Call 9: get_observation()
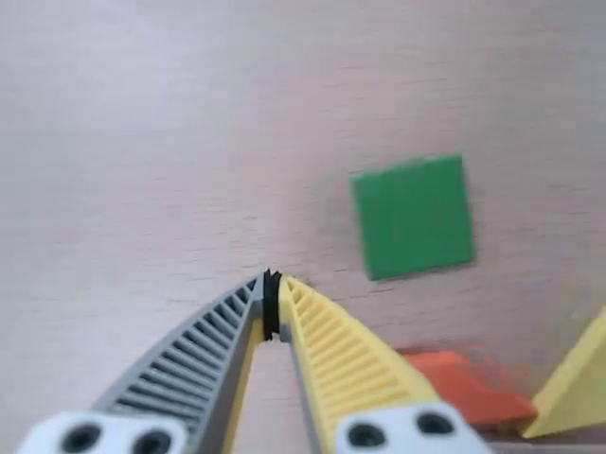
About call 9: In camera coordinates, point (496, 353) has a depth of 0.14 m.
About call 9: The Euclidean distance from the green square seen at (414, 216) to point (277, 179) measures 0.04 m.
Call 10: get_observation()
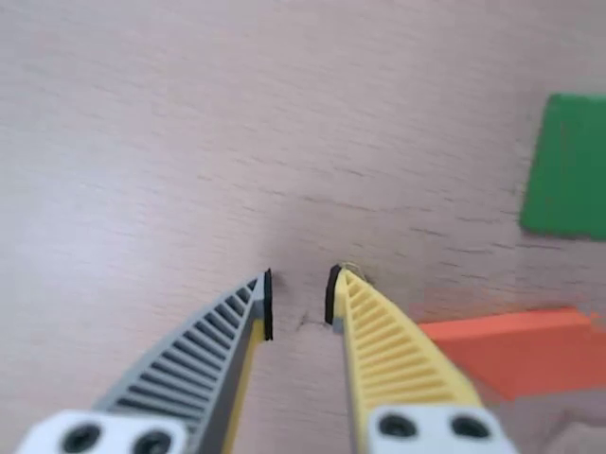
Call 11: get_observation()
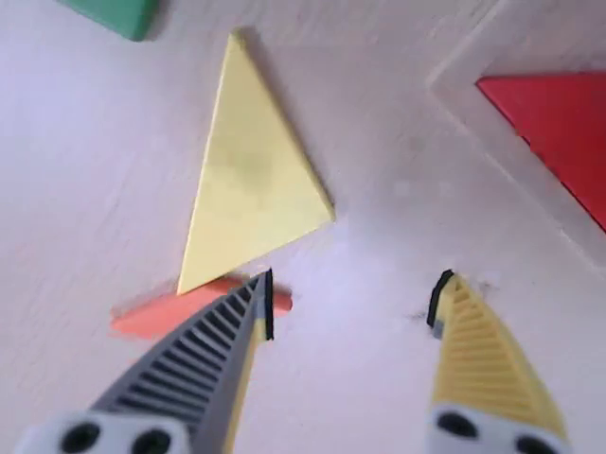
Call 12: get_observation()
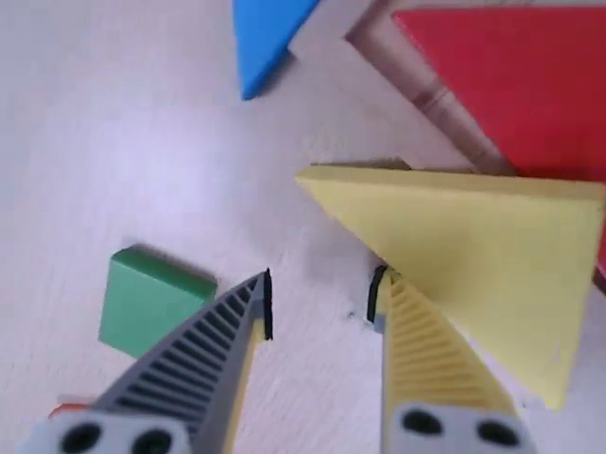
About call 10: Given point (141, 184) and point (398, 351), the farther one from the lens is point (141, 184).
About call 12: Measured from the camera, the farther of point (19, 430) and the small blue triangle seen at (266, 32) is point (19, 430).
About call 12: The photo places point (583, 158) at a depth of 0.10 m.
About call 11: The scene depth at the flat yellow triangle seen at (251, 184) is 0.14 m.
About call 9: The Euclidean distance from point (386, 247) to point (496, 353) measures 0.05 m.
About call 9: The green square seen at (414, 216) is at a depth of 0.13 m.
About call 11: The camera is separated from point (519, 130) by 0.14 m.
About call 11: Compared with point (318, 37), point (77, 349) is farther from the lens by 0.06 m.
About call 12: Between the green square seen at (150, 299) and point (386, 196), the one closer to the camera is point (386, 196).
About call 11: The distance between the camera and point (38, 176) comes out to 0.14 m.
